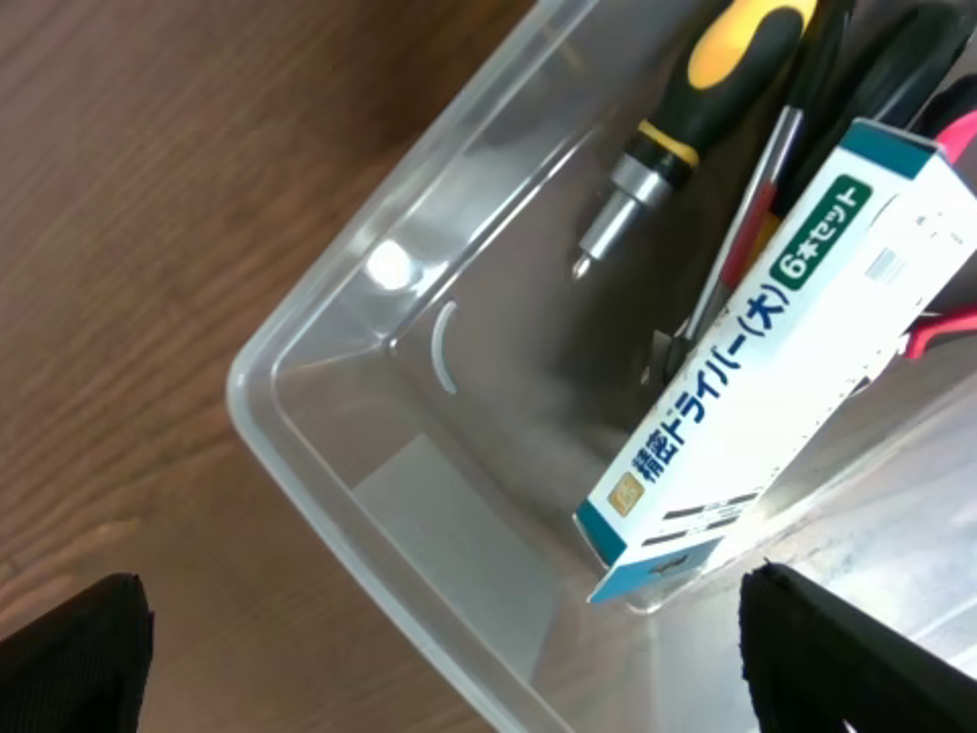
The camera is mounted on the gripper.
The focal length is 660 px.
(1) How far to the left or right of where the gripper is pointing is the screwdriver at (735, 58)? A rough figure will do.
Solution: 8 cm to the right
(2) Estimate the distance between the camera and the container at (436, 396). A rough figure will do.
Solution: 28 cm
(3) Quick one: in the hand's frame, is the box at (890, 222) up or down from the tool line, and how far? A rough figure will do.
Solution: 4 cm up
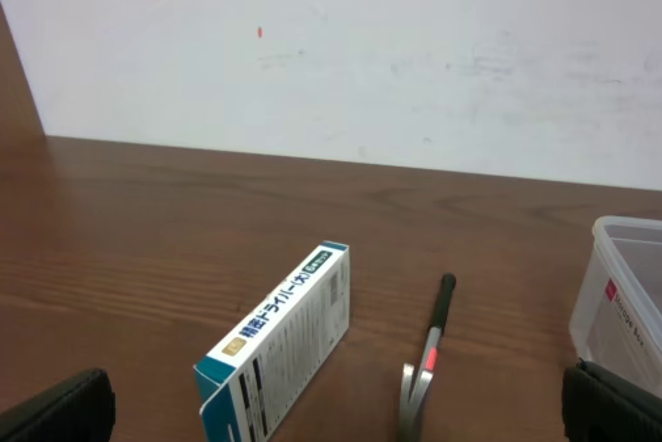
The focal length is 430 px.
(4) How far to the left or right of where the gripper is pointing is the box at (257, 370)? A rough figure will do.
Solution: 5 cm to the left
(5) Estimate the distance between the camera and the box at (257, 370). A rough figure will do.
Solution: 23 cm
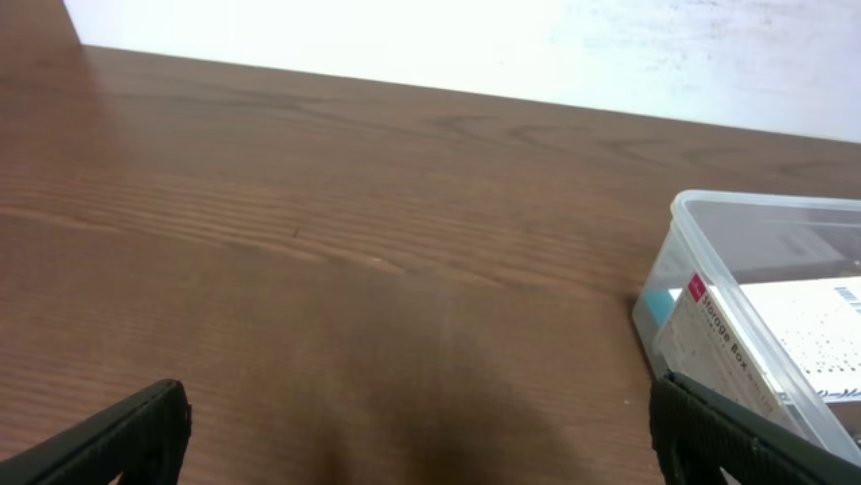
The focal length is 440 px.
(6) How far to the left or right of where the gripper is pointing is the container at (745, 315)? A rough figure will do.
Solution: 14 cm to the right
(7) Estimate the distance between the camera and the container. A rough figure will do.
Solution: 19 cm
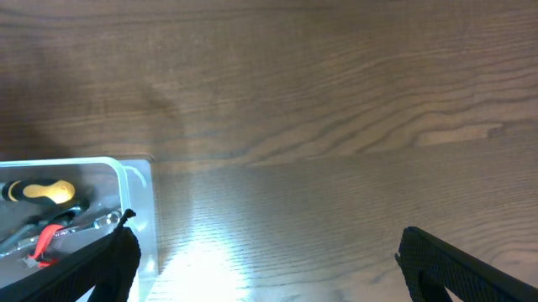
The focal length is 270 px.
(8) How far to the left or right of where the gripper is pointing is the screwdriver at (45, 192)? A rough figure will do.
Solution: 26 cm to the left
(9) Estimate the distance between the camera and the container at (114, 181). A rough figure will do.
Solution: 35 cm
